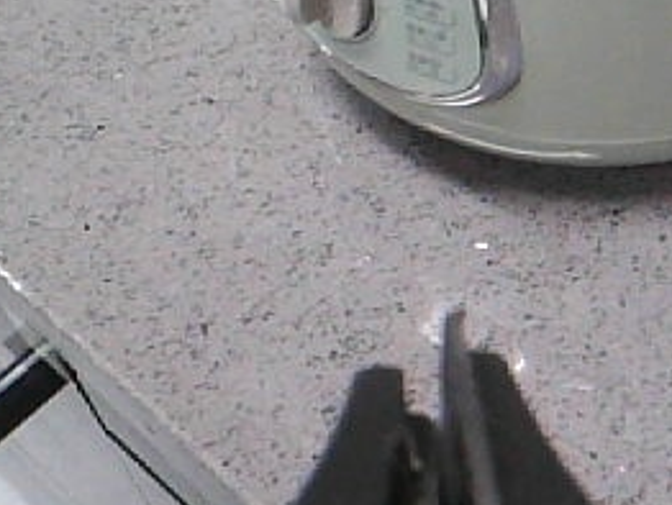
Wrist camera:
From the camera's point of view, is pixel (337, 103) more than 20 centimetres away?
Yes
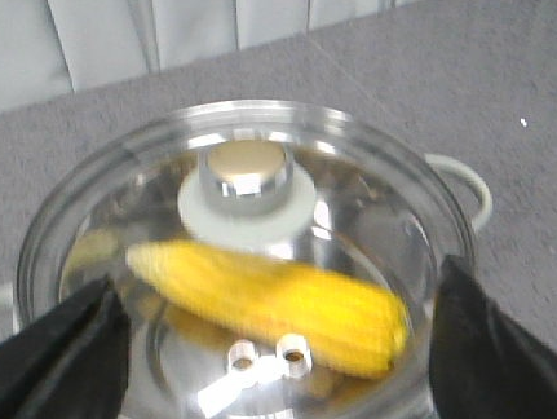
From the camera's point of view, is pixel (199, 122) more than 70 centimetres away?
No
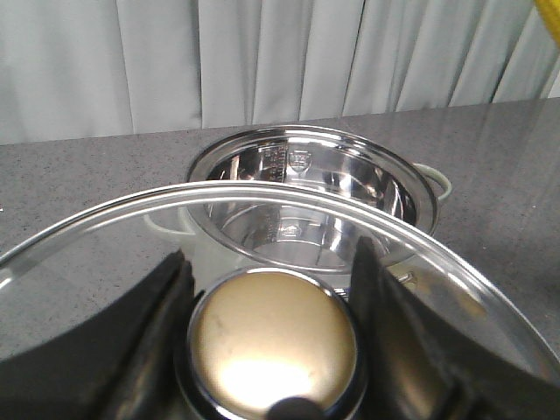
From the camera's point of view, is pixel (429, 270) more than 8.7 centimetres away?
Yes
